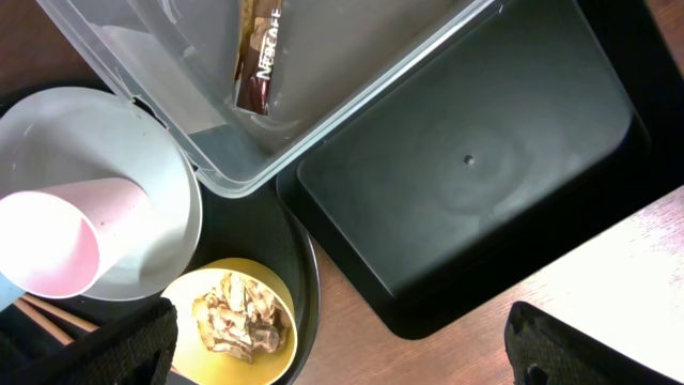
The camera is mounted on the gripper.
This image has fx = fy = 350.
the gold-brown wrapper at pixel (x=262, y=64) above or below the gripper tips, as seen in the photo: Above.
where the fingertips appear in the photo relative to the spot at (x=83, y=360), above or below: Above.
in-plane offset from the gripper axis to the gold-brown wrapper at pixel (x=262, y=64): Left: 5.5 centimeters / up: 5.1 centimeters.
